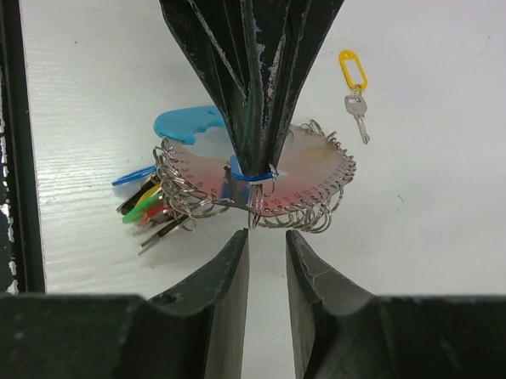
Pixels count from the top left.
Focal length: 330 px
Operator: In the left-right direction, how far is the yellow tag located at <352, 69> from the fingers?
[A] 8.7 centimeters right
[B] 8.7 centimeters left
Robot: A
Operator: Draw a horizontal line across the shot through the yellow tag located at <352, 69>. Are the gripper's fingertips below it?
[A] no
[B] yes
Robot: B
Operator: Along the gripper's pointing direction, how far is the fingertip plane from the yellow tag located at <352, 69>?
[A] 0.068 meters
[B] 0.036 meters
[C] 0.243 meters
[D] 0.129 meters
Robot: C
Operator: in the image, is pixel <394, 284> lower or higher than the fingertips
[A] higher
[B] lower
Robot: B
